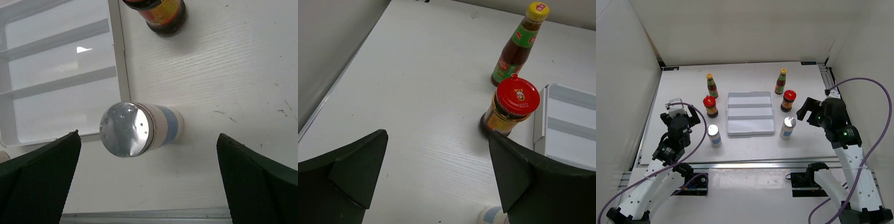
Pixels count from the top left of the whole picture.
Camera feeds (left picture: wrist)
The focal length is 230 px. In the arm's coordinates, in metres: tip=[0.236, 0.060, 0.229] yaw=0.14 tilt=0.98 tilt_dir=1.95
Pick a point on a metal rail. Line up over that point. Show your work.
Metal rail: pixel (145, 223)
Going straight down, the gripper lands at: (200, 130)
Gap right in the picture ≈ -0.092 m
Gap up in the picture ≈ -0.157 m
Picture right, in the arm's axes = (cos(yaw), sin(yaw)) = (cos(0.14), sin(0.14)) = (0.990, 0.140)
Picture up, in the arm's axes = (-sin(yaw), cos(yaw)) = (-0.140, 0.990)
Move = gap right * picture right + gap up * picture up = -0.092 * (0.990, 0.140) + (-0.157) * (-0.140, 0.990) = (-0.069, -0.168) m
Target = tip + move = (0.236, 0.060) + (-0.069, -0.168) = (0.167, -0.108) m
Distance to move = sqrt((-0.069)^2 + (-0.168)^2) = 0.182 m
Lined up to begin with (within 0.02 m)? 0.182 >= 0.02, so no
